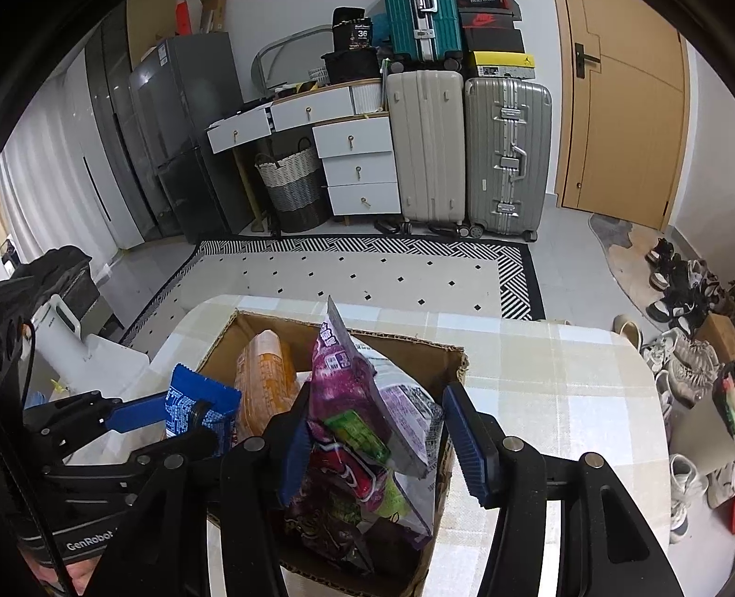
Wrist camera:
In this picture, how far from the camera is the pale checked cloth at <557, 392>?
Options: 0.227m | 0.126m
0.227m

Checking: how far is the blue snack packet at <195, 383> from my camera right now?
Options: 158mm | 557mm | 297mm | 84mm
158mm

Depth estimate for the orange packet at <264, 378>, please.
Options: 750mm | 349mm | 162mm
162mm

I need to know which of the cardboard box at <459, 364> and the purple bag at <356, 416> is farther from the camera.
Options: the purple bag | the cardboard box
the cardboard box

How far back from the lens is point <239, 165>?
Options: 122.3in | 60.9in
60.9in

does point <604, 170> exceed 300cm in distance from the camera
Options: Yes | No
No

